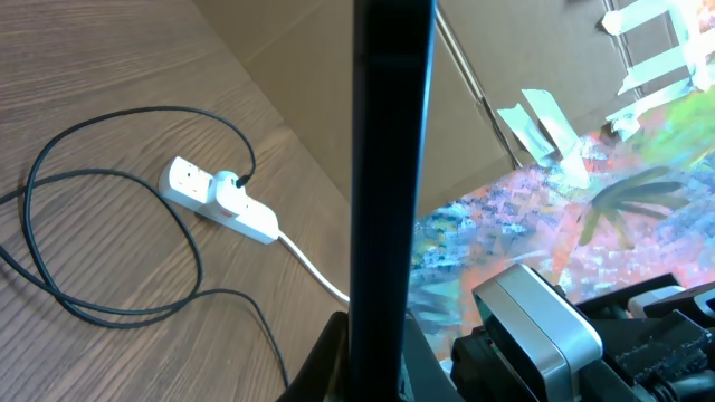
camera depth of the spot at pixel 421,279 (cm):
118
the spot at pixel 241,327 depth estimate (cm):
49
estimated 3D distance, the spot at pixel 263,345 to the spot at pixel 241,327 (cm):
4
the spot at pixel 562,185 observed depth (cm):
99
